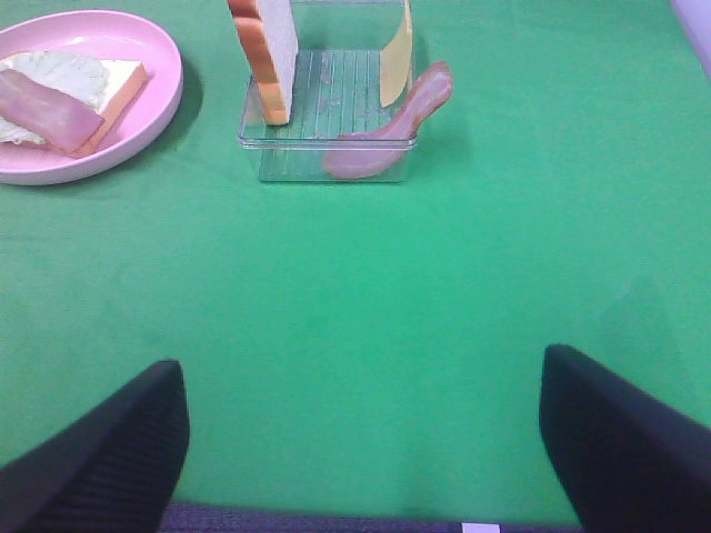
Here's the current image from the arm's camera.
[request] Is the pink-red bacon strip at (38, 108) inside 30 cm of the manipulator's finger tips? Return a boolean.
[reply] false
